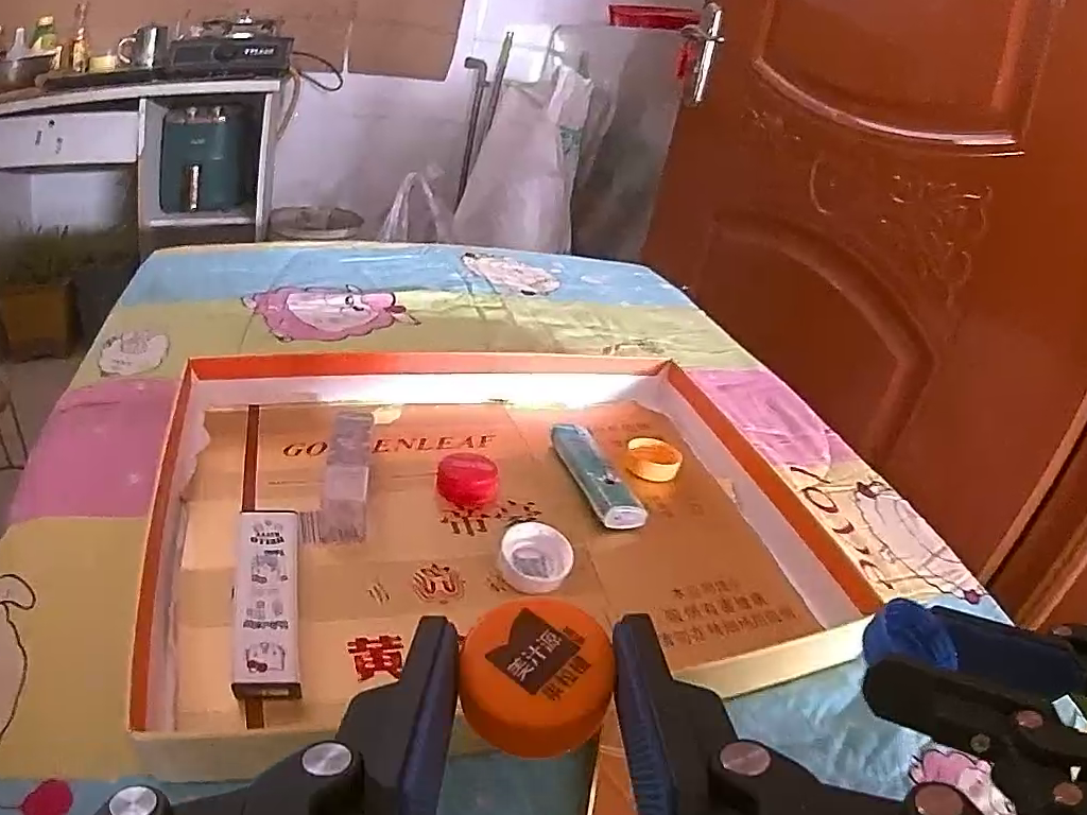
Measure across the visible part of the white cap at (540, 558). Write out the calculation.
Physical size ≈ 3.2 cm
Opposite edges: (499, 558), (574, 558)
Size in pixels = 574 − 499 = 75 px
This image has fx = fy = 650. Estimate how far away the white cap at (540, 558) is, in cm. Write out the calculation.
Depth = focal length × physical size / size in pixels = 650 × 3.2 / 75 = 27.7 cm
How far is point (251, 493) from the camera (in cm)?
28.4
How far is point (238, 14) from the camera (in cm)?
146.2
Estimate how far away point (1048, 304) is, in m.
0.48
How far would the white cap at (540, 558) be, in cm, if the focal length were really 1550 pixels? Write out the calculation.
Depth = focal length × physical size / size in pixels = 1550 × 3.2 / 75 = 66.1 cm
